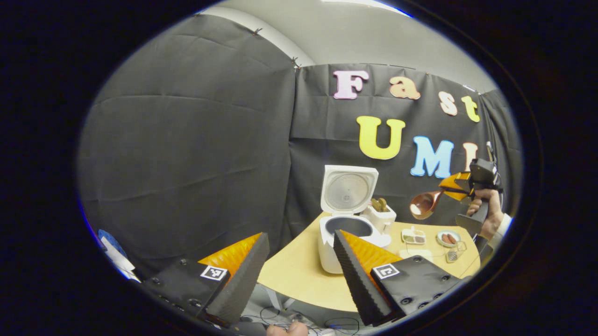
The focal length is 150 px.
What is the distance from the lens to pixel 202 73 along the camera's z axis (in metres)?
0.466

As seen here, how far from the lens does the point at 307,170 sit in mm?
1230

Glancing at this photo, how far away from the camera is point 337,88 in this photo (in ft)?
3.513

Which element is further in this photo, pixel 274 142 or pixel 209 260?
pixel 274 142

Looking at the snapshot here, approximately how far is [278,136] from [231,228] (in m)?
0.801

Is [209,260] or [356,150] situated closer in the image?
[209,260]

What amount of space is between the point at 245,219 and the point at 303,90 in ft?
4.268

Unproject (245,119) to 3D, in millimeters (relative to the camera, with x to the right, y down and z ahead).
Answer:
(-319, -337, 800)

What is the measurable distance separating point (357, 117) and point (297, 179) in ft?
2.489

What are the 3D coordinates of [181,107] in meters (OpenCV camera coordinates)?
(-0.509, -0.305, 0.438)

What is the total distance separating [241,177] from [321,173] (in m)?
0.628

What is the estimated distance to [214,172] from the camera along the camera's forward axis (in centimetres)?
65.6

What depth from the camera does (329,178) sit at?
0.640 metres

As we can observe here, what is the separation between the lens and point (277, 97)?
1.031 meters

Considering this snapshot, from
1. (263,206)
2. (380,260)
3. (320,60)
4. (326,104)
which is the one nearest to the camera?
(380,260)

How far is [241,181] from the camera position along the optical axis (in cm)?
82.6

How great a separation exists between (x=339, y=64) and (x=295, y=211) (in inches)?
63.67

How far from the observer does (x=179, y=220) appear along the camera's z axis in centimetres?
47.1

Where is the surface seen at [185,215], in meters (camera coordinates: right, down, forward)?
(-0.521, 0.238, 0.504)

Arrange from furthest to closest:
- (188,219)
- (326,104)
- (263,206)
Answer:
1. (326,104)
2. (263,206)
3. (188,219)

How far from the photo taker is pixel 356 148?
105.3 cm

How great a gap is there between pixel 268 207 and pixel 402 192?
3.339 ft

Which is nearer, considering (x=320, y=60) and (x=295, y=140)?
(x=295, y=140)
